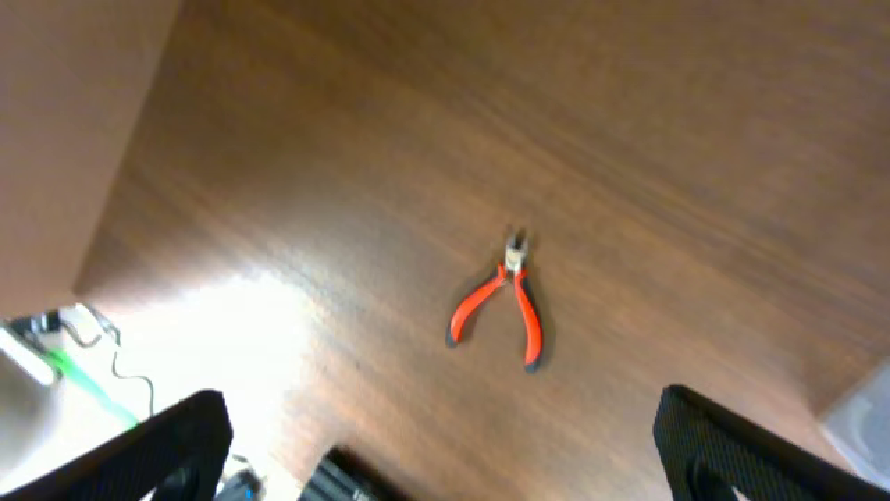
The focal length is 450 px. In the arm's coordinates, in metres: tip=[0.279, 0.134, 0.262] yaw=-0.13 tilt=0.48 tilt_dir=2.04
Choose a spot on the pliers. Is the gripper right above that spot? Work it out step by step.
Pliers: pixel (511, 266)
Going straight down, the gripper lands at: (543, 274)
Error right in the image ≈ -0.025 m
Error up in the image ≈ 0.007 m
Image right, in the arm's axes = (cos(yaw), sin(yaw)) = (cos(-0.13), sin(-0.13)) = (0.992, -0.130)
Image up, in the arm's axes = (-sin(yaw), cos(yaw)) = (0.130, 0.992)
Move = error right · image right + error up · image up = -0.025 · (0.992, -0.130) + 0.007 · (0.130, 0.992) = (-0.024, 0.010) m
Target = tip + move = (0.279, 0.134) + (-0.024, 0.010) = (0.255, 0.144) m
Distance to move = √((-0.024)² + 0.010²) = 0.026 m
Lined up (within 0.02 m)? 0.026 ≥ 0.02, so no
